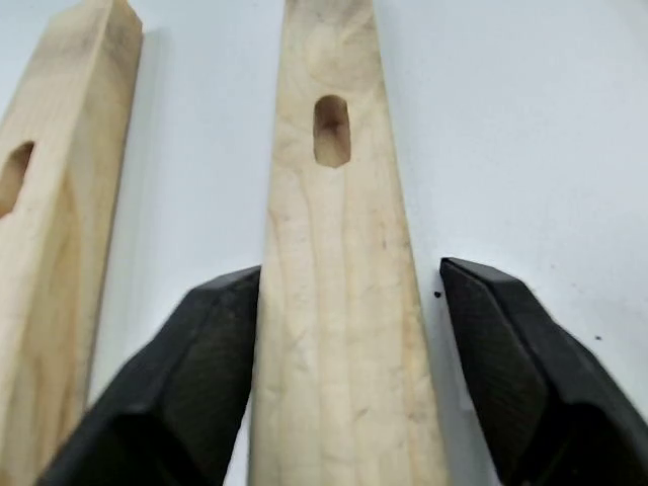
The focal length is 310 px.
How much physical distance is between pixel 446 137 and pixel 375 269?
71 mm

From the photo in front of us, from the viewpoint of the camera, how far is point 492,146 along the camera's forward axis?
0.115 meters

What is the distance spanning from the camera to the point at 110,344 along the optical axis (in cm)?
10.1

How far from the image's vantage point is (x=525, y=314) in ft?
0.199

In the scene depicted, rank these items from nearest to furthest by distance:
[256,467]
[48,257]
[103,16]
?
[256,467] → [48,257] → [103,16]

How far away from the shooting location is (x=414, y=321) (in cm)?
7.6

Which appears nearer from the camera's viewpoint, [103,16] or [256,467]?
[256,467]

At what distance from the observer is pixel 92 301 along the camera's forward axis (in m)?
0.104

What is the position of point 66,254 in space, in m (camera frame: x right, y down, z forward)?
(-0.085, -0.001, 0.098)

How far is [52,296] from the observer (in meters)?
0.091

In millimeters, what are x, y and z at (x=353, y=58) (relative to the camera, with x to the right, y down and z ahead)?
(7, -70, 109)

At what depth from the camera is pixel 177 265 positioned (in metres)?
0.110

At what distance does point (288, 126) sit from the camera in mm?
100

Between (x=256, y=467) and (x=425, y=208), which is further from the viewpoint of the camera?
(x=425, y=208)

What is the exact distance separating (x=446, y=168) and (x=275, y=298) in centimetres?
8.0

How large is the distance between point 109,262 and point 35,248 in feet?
0.079

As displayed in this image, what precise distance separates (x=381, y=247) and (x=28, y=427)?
0.103 meters
